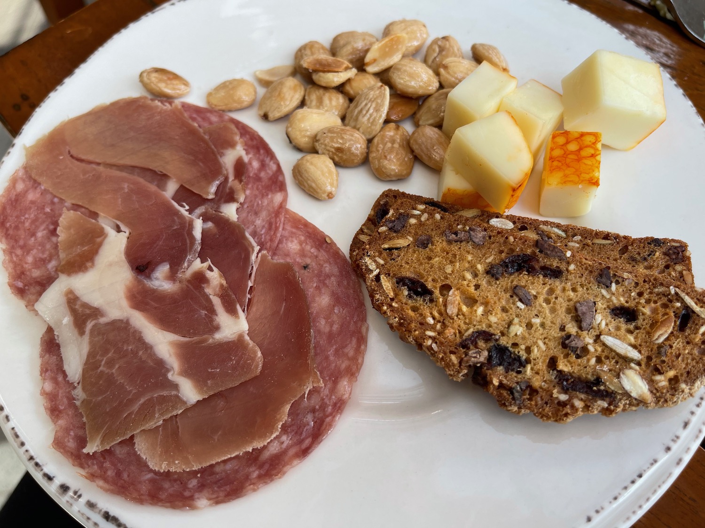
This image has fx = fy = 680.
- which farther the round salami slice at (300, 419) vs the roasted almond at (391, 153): The roasted almond
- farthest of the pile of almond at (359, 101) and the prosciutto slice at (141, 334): The pile of almond
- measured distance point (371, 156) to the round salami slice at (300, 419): 9.8 cm
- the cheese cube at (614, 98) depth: 23.3 cm
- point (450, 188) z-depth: 23.6 cm
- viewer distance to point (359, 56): 26.7 cm
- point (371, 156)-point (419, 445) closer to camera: Point (419, 445)
